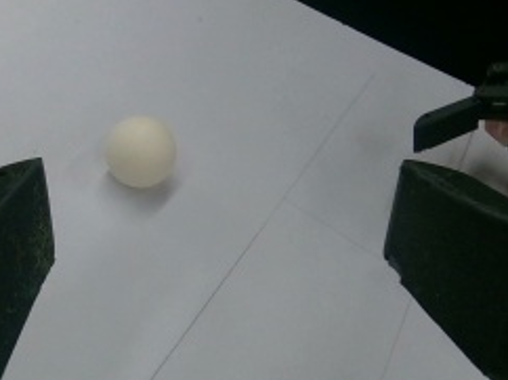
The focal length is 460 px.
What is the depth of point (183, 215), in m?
0.261
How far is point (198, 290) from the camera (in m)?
0.233
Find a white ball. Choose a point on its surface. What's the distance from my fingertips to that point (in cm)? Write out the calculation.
Where the fingertips would meet: at (210, 206), depth ≈ 10.8 cm
White ball: at (139, 139), depth ≈ 23.9 cm
Ahead = object depth - fingertip depth = 23.9 - 10.8 = 13.1 cm
Right of the fingertips ≈ -3.1 cm
Down from the fingertips ≈ -4.1 cm
Straight-line distance = √(ahead² + right² + down²) = √(13.1² + (-3.1)² + (-4.1)²) = 14.1 cm
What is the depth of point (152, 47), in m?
0.356
